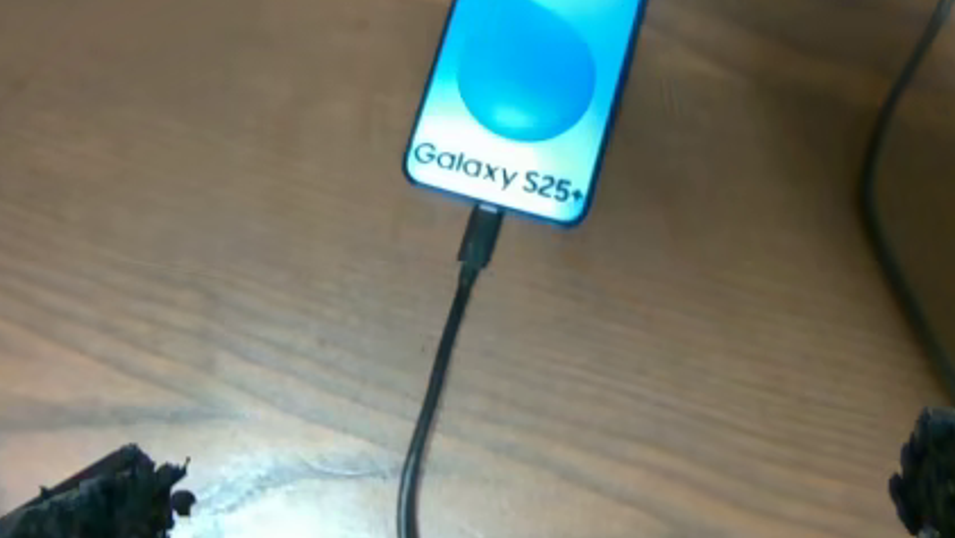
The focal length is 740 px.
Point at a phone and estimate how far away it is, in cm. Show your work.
Location: (527, 73)
Endpoints: (454, 3), (631, 52)
Apparent size = sqrt((631 - 454)^2 + (52 - 3)^2) = 184 px
Real size: about 7.4 cm
Depth = focal length * real size / apparent size = 740 * 7.4 / 184 = 29.8 cm
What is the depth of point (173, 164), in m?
0.289
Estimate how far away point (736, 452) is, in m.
0.282
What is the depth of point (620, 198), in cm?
29.4
